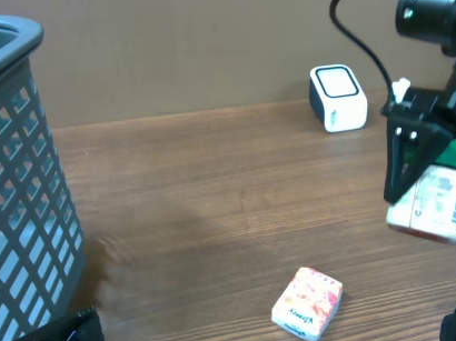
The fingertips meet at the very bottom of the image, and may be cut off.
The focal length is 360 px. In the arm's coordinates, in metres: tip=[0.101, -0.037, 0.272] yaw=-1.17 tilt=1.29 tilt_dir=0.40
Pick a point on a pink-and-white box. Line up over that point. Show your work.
Pink-and-white box: pixel (305, 308)
Where the gripper would land: below the image
Gap right in the image ≈ 0.032 m
Gap up in the image ≈ 0.165 m
Image right, in the arm's axes = (cos(yaw), sin(yaw)) = (cos(-1.17), sin(-1.17)) = (0.390, -0.921)
Image up, in the arm's axes = (-sin(yaw), cos(yaw)) = (0.921, 0.390)
Move = gap right · image right + gap up · image up = 0.032 · (0.390, -0.921) + 0.165 · (0.921, 0.390) = (0.164, 0.035) m
New position = tip + move = (0.101, -0.037) + (0.164, 0.035) = (0.265, -0.002) m
Length of the move = √(0.164² + 0.035²) = 0.168 m
Lined up before the move (within 0.02 m)? 0.168 ≥ 0.02, so no
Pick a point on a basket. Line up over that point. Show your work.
Basket: pixel (1, 229)
Where the gripper would land: below the image
Gap right in the image ≈ -0.213 m
Gap up in the image ≈ 0.140 m
Image right, in the arm's axes = (cos(yaw), sin(yaw)) = (cos(-1.17), sin(-1.17)) = (0.390, -0.921)
Image up, in the arm's axes = (-sin(yaw), cos(yaw)) = (0.921, 0.390)
Move = gap right · image right + gap up · image up = -0.213 · (0.390, -0.921) + 0.140 · (0.921, 0.390) = (0.046, 0.251) m
New position = tip + move = (0.101, -0.037) + (0.046, 0.251) = (0.147, 0.214) m
Length of the move = √(0.046² + 0.251²) = 0.255 m
Lined up before the move (within 0.02 m)? 0.255 ≥ 0.02, so no
